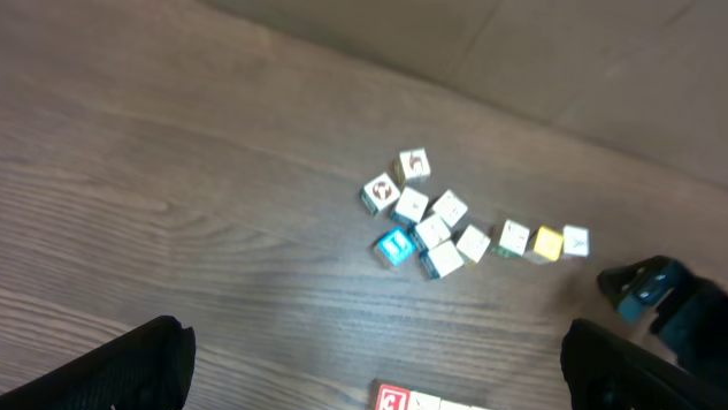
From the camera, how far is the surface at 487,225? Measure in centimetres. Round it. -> 44 cm
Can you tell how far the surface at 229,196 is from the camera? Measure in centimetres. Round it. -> 40 cm
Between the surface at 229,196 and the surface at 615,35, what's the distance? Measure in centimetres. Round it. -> 42 cm
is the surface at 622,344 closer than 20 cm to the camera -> Yes
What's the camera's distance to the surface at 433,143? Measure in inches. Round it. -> 18 in
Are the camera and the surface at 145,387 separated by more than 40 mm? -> Yes
